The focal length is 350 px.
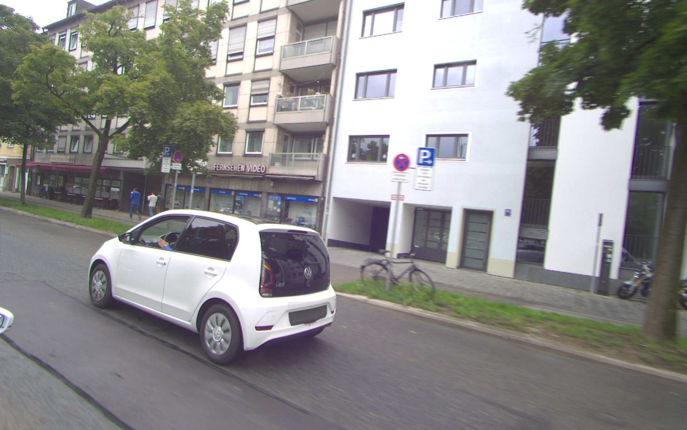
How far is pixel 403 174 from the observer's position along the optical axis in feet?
26.5

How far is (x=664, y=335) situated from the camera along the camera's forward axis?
5.83 m

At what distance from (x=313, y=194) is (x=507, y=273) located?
9.39 meters

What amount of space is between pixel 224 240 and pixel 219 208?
61.7 ft

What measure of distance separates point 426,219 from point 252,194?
9.68 m

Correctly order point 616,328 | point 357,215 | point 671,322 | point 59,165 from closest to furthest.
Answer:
point 671,322
point 616,328
point 357,215
point 59,165

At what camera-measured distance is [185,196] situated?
2252 cm

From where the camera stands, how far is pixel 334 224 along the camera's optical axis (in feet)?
57.2

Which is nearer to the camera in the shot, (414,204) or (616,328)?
(616,328)

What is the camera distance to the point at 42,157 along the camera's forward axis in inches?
1305

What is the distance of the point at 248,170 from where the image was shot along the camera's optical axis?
19848mm

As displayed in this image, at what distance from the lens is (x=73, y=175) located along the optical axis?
98.9 feet

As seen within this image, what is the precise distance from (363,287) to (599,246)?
9202 mm

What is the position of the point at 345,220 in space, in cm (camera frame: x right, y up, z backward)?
(4, 19, -1836)

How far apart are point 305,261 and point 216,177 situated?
1946 centimetres

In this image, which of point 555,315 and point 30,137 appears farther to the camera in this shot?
point 30,137

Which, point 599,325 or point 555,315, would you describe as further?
point 555,315

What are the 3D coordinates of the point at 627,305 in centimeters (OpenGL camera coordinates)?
(783, -214, -980)

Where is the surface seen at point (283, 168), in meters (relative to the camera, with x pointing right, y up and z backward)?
(-3.17, 2.80, -18.25)

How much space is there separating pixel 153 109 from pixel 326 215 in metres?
8.21

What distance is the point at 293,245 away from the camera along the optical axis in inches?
138

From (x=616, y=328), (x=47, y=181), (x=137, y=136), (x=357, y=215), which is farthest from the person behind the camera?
(x=47, y=181)

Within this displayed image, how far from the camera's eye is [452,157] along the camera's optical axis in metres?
14.6
